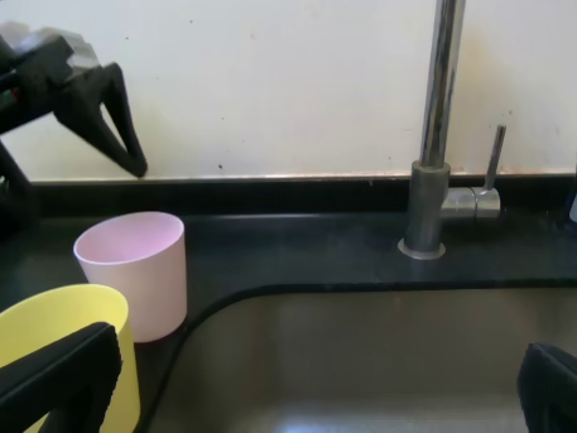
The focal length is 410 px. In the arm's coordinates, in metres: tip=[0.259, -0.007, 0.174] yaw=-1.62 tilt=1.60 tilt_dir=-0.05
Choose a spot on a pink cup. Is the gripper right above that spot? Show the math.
Pink cup: pixel (134, 272)
Spot straight below the gripper: below the picture
Offset right in the picture ~ -0.137 m
Offset up in the picture ~ 0.165 m
Picture right, in the arm's axes = (cos(yaw), sin(yaw)) = (cos(-1.62), sin(-1.62)) = (-0.049, -0.999)
Picture up, in the arm's axes = (-sin(yaw), cos(yaw)) = (0.999, -0.049)
Move = offset right * picture right + offset up * picture up = -0.137 * (-0.049, -0.999) + 0.165 * (0.999, -0.049) = (0.172, 0.129) m
Goal = tip + move = (0.259, -0.007) + (0.172, 0.129) = (0.431, 0.122) m
Length of the move = sqrt(0.172**2 + 0.129**2) = 0.215 m
Lined up (within 0.02 m)? 0.215 >= 0.02, so no
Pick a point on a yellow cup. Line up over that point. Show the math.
Yellow cup: pixel (56, 317)
Spot straight below the gripper: below the picture
Offset right in the picture ~ -0.170 m
Offset up in the picture ~ 0.124 m
Picture right, in the arm's axes = (cos(yaw), sin(yaw)) = (cos(-1.62), sin(-1.62)) = (-0.049, -0.999)
Picture up, in the arm's axes = (-sin(yaw), cos(yaw)) = (0.999, -0.049)
Move = offset right * picture right + offset up * picture up = -0.170 * (-0.049, -0.999) + 0.124 * (0.999, -0.049) = (0.132, 0.164) m
Goal = tip + move = (0.259, -0.007) + (0.132, 0.164) = (0.391, 0.157) m
Length of the move = sqrt(0.132**2 + 0.164**2) = 0.211 m
Lined up before the move (within 0.02 m)? 0.211 >= 0.02, so no
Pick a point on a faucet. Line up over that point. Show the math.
Faucet: pixel (434, 129)
Spot straight below the gripper: below the picture
Offset right in the picture ~ 0.101 m
Offset up in the picture ~ 0.307 m
Picture right, in the arm's axes = (cos(yaw), sin(yaw)) = (cos(-1.62), sin(-1.62)) = (-0.049, -0.999)
Picture up, in the arm's axes = (-sin(yaw), cos(yaw)) = (0.999, -0.049)
Move = offset right * picture right + offset up * picture up = 0.101 * (-0.049, -0.999) + 0.307 * (0.999, -0.049) = (0.302, -0.116) m
Goal = tip + move = (0.259, -0.007) + (0.302, -0.116) = (0.561, -0.123) m
Length of the move = sqrt(0.302**2 + (-0.116)**2) = 0.324 m
Lined up before the move (within 0.02 m)? 0.324 >= 0.02, so no
